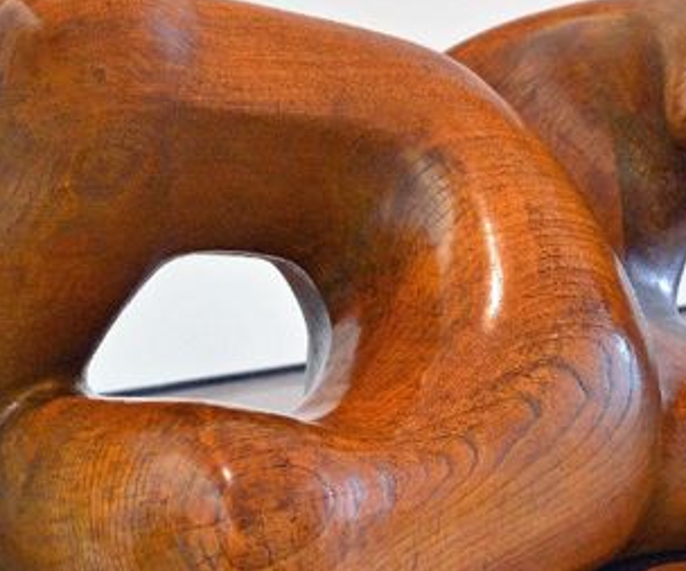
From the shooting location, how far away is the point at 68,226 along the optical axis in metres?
1.12

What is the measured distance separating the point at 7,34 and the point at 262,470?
27cm

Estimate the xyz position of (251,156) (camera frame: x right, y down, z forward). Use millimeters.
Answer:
(-52, -73, 1163)

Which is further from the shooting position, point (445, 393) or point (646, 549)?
point (646, 549)

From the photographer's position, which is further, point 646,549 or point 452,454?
point 646,549

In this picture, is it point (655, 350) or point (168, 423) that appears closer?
point (168, 423)

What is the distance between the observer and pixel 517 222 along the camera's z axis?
3.91 feet

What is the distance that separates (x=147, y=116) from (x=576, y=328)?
271 mm

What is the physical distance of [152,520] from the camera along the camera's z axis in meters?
1.01

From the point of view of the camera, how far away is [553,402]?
3.76 feet

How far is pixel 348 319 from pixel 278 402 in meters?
2.50

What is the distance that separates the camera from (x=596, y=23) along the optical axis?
4.71ft

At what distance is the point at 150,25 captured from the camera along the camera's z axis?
1.11m

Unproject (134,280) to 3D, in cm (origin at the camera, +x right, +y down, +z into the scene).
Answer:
(-12, 0, 117)

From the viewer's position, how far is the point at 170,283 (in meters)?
3.84

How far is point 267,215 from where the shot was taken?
3.91ft

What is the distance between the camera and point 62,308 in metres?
1.14

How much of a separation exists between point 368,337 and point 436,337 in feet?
0.18

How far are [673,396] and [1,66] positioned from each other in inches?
19.5

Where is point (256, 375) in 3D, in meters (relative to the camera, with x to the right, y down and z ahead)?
(-0.17, 0.18, 3.99)

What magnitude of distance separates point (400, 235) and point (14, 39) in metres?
0.26
